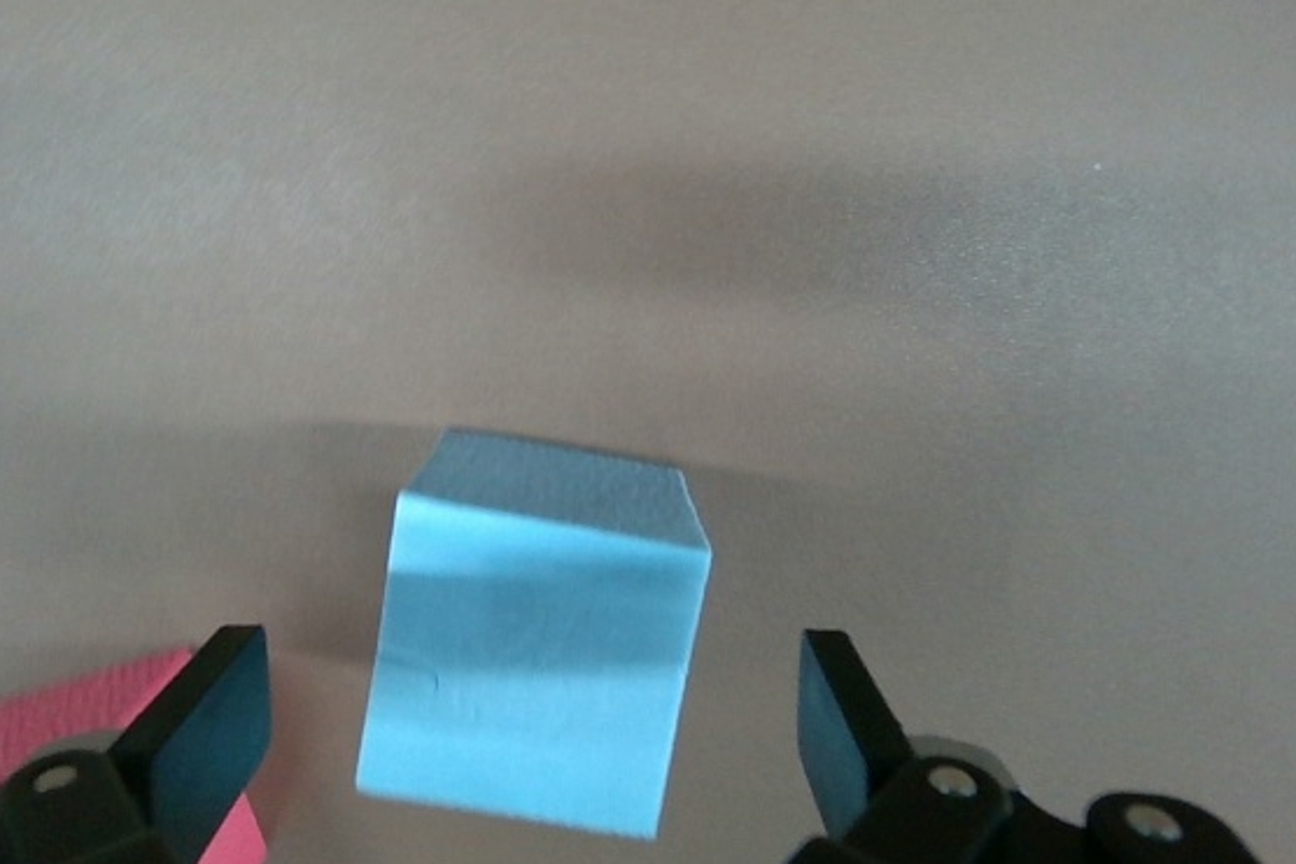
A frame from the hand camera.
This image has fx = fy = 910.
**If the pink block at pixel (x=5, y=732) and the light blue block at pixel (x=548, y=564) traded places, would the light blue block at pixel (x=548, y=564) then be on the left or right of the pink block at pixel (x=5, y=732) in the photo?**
Left.

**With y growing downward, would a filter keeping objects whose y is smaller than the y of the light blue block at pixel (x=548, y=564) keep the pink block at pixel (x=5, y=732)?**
No.

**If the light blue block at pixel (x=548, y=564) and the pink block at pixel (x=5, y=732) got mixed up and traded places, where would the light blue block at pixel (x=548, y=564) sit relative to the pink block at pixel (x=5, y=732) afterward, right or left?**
Left.

